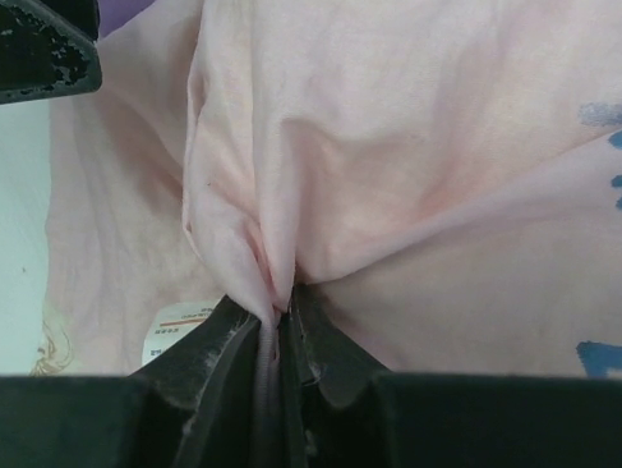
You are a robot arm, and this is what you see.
Say whether the pale pink pillowcase at pixel (x=385, y=118) is located less than 60 mm from the camera that shot this. Write 1 for yes and 0 for no.
Answer:
0
Pixel (x=49, y=367) vs pixel (x=500, y=256), which is nearer the lens? Reply in plain English.
Answer:
Pixel (x=500, y=256) is closer to the camera.
Tell me the distance from the viewpoint to pixel (x=482, y=344). Answer in millimeters. No need to be exact. Reply in plain English.
Answer:
Roughly 179 mm from the viewpoint.
What depth does the camera see pixel (x=603, y=255) at (millimeters)? No need to be exact. Reply in plain English.
Answer:
Pixel (x=603, y=255) sits about 171 mm away.
